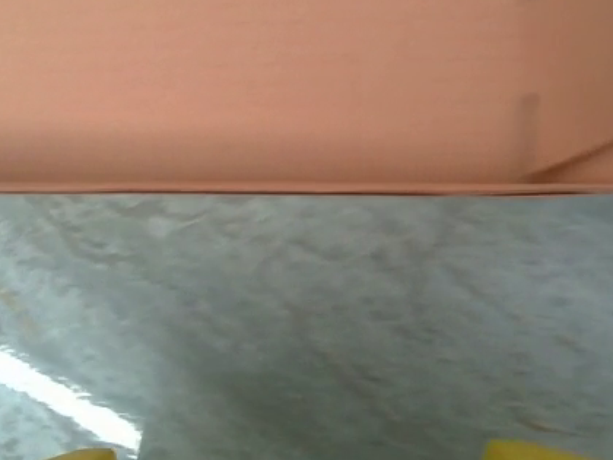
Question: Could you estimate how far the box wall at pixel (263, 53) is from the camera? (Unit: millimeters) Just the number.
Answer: 118

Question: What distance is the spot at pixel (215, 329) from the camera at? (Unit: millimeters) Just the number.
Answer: 113

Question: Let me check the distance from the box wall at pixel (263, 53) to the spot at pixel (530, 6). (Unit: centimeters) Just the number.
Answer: 5.3

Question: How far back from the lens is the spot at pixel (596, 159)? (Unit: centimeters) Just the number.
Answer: 9.8

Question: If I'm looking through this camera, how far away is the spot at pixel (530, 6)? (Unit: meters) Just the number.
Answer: 0.114

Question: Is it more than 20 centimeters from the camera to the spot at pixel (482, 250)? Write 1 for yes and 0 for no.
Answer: 0

